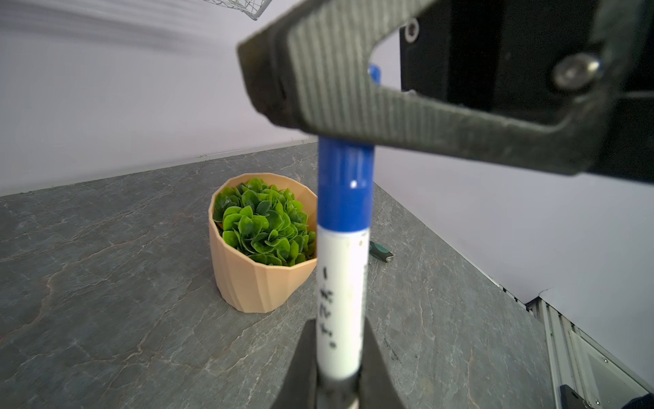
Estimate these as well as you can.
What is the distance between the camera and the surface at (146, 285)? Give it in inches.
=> Approximately 10.6 inches
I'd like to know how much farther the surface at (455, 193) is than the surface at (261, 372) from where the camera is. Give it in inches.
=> Approximately 13.6 inches
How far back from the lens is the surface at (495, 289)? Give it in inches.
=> Approximately 20.8 inches
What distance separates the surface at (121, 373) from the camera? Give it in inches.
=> Approximately 8.4 inches
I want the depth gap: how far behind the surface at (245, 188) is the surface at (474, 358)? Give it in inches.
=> Approximately 4.6 inches
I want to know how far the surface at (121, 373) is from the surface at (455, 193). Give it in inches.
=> Approximately 26.2 inches
